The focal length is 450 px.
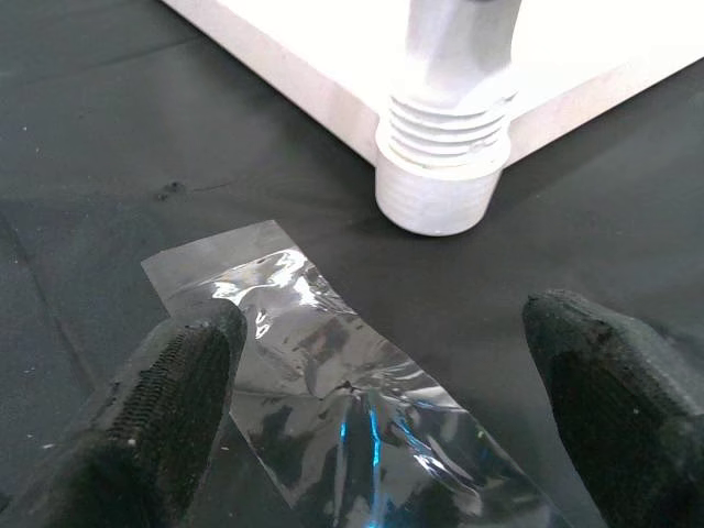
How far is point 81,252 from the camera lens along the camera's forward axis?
179 mm

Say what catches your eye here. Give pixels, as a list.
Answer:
- clear plastic wrapper (331, 386)

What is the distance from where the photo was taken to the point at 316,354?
0.15m

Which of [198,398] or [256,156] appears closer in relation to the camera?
[198,398]

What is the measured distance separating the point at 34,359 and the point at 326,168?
13.9 centimetres

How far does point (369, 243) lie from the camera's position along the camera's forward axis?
0.19 meters

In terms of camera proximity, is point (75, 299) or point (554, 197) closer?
point (75, 299)

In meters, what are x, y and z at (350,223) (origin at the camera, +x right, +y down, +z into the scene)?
(-0.003, -0.017, 0.193)

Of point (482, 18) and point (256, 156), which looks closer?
point (482, 18)

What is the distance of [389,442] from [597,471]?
2.49 inches

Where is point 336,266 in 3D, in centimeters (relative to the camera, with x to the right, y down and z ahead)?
(-0.8, 0.1, 17.6)

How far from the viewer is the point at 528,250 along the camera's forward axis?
187 millimetres

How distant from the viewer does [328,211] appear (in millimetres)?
198

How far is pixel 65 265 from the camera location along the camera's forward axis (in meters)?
0.17

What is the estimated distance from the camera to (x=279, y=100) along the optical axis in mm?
256

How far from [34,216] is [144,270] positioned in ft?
0.22

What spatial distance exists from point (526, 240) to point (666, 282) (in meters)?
0.06

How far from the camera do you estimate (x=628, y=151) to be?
0.770 feet
